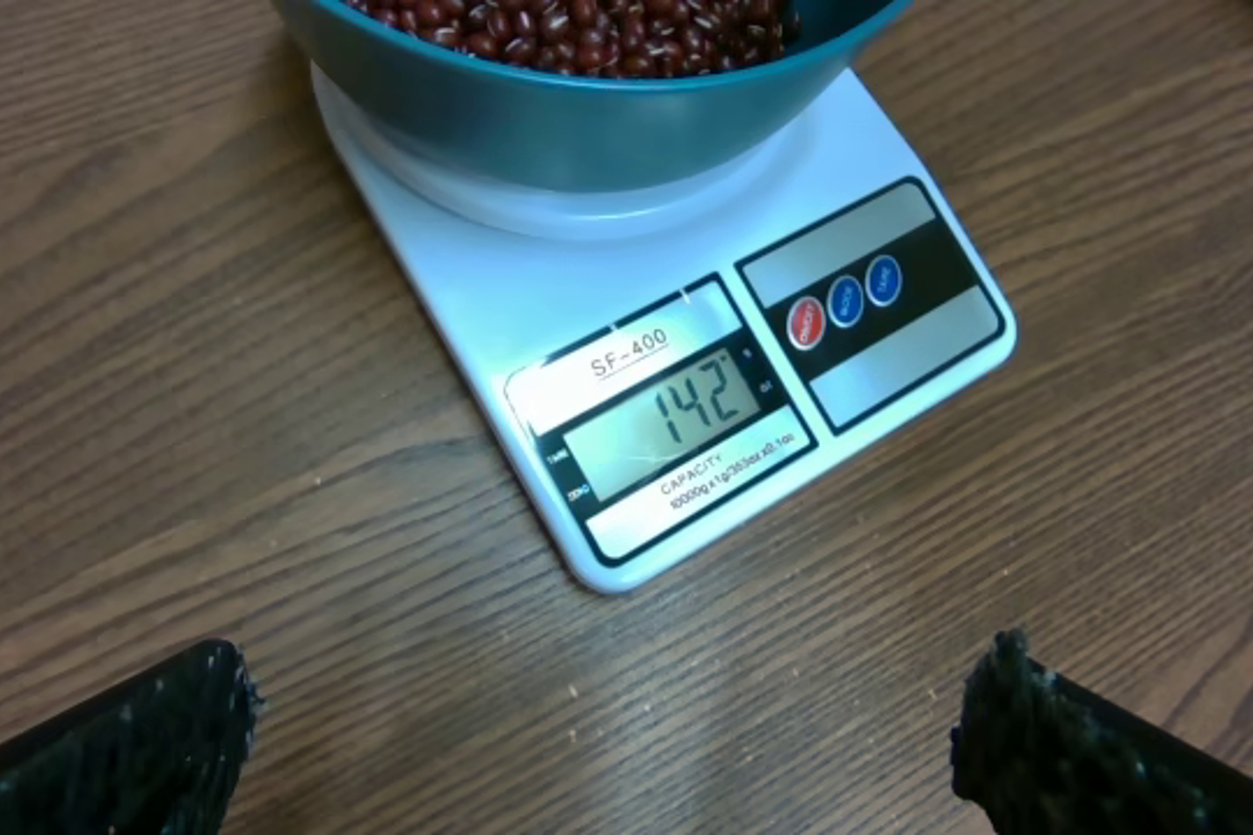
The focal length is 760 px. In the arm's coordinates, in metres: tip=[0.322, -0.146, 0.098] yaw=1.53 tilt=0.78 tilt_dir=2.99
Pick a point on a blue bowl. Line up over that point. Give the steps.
Blue bowl: pixel (574, 117)
Spot straight below the gripper: (570, 676)
Gap right in the image ≈ -0.008 m
Gap up in the image ≈ 0.097 m
Image right, in the arm's axes = (cos(yaw), sin(yaw)) = (cos(1.53), sin(1.53)) = (0.041, 0.999)
Image up, in the arm's axes = (-sin(yaw), cos(yaw)) = (-0.999, 0.041)
Move = gap right · image right + gap up · image up = -0.008 · (0.041, 0.999) + 0.097 · (-0.999, 0.041) = (-0.097, -0.004) m
Goal = tip + move = (0.322, -0.146) + (-0.097, -0.004) = (0.225, -0.150) m
Length of the move = √((-0.097)² + (-0.004)²) = 0.097 m
Lined up before moving (within 0.02 m)? 0.097 ≥ 0.02, so no
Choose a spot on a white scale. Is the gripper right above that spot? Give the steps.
White scale: pixel (641, 418)
Spot straight below the gripper: (570, 676)
Gap right in the image ≈ 0.015 m
Gap up in the image ≈ 0.065 m
Image right, in the arm's axes = (cos(yaw), sin(yaw)) = (cos(1.53), sin(1.53)) = (0.041, 0.999)
Image up, in the arm's axes = (-sin(yaw), cos(yaw)) = (-0.999, 0.041)
Move = gap right · image right + gap up · image up = 0.015 · (0.041, 0.999) + 0.065 · (-0.999, 0.041) = (-0.064, 0.018) m
Goal = tip + move = (0.322, -0.146) + (-0.064, 0.018) = (0.258, -0.128) m
Length of the move = √((-0.064)² + 0.018²) = 0.066 m
Lined up (within 0.02 m)? 0.066 ≥ 0.02, so no
